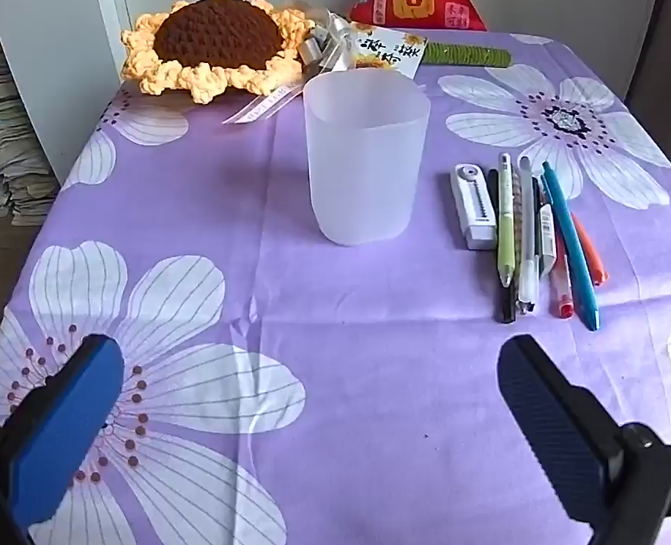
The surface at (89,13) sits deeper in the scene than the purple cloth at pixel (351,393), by 33.2 cm.
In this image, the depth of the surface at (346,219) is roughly 28.1 cm.
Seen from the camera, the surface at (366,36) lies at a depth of 43.4 cm.
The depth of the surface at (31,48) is 59.4 cm.
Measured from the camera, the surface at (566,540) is 18.0 cm away.
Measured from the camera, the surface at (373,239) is 30.0 cm away.
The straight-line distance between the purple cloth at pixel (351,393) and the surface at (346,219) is 10.8 cm.
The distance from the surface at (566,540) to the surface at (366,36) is 47.6 cm.
